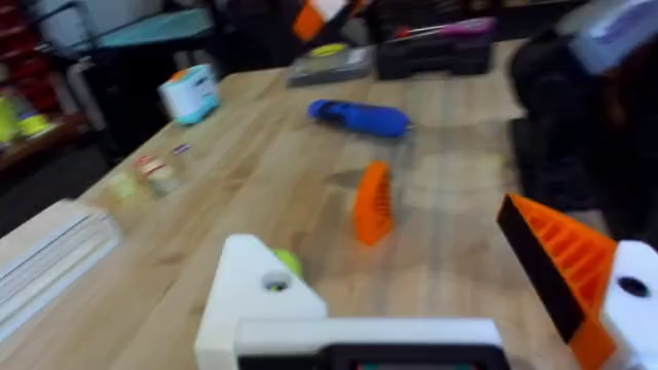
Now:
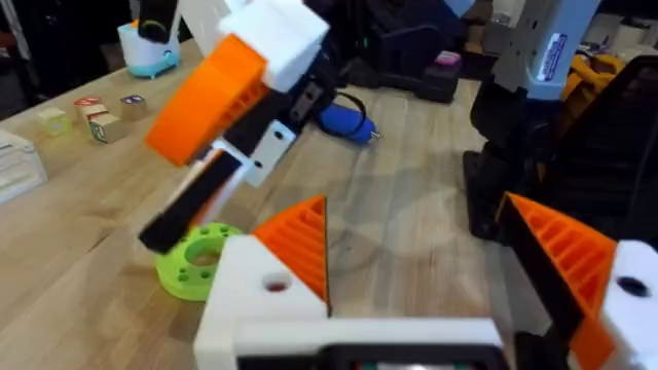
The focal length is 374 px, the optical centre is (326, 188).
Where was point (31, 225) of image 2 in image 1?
[115, 282]
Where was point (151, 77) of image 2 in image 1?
[197, 122]
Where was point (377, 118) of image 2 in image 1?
[413, 108]
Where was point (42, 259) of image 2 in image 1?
[127, 311]
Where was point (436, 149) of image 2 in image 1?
[478, 124]
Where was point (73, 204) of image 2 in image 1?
[145, 256]
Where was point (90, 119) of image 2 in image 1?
[150, 176]
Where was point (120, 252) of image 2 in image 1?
[188, 293]
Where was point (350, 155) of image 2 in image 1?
[387, 153]
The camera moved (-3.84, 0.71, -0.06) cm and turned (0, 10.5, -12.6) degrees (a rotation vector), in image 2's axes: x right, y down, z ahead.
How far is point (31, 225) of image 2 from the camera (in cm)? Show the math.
Same point in image 1: (115, 282)
Lens distortion: small
Without the rotation = (115, 282) rotated by (0, -10.5, 12.6) degrees = (-5, 232)
Disparity in x = -5 − 31 = -36 px
Pixels from centre = -5 − 326 = -331 px
Depth = (focal length × move right − pixels from centre × move ahead) / disparity = (374 × (-3.84) − (-331) × (-0.06)) / (-36) = (-1436.16 − 19.86) / (-36) = -1456.02 / (-36) = 40.4 cm
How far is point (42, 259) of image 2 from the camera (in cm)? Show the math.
Same point in image 1: (127, 311)
Lens distortion: small
Without the rotation = (127, 311) rotated by (0, -10.5, 12.6) degrees = (2, 267)
Disparity in x = 2 − 42 = -40 px
Pixels from centre = 2 − 326 = -324 px
Depth = (focal length × move right − pixels from centre × move ahead) / disparity = (374 × (-3.84) − (-324) × (-0.06)) / (-40) = (-1436.16 − 19.44) / (-40) = -1455.6 / (-40) = 36.4 cm
